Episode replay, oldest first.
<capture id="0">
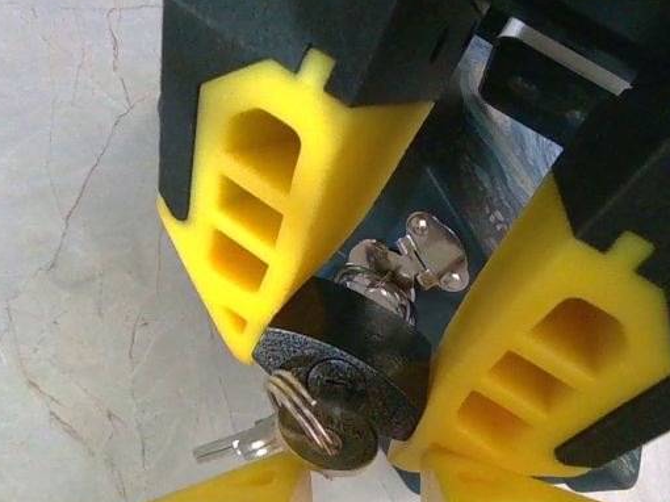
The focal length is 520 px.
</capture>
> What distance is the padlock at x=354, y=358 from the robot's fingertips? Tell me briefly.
That's about 2.8 cm.
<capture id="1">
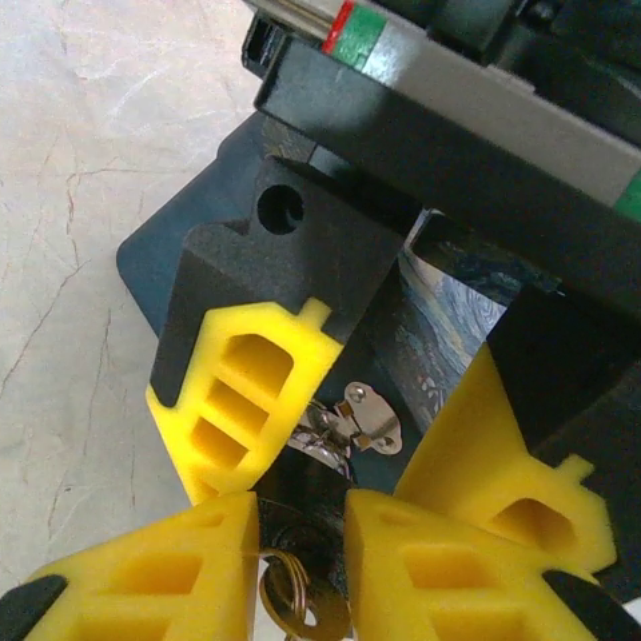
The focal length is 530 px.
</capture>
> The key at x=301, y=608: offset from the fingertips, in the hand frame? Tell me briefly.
That's 0.0 cm left, 1.6 cm down and 0.6 cm back.
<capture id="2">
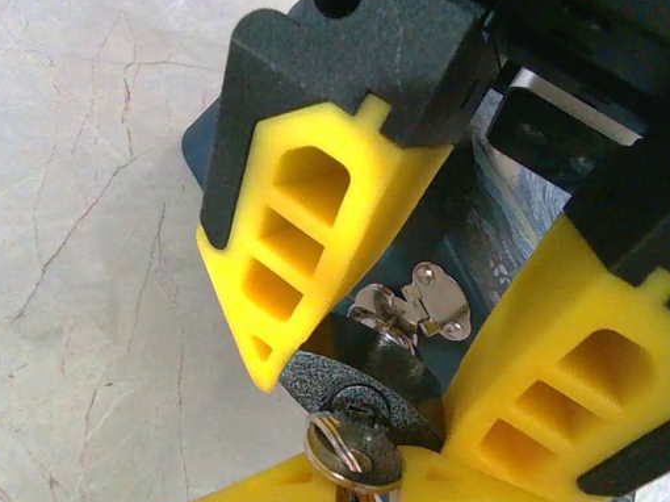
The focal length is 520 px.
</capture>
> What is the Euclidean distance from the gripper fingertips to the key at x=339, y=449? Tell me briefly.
The gap is 1.7 cm.
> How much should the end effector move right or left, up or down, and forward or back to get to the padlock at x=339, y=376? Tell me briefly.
Shift 0.5 cm left, 2.0 cm up and 0.3 cm forward.
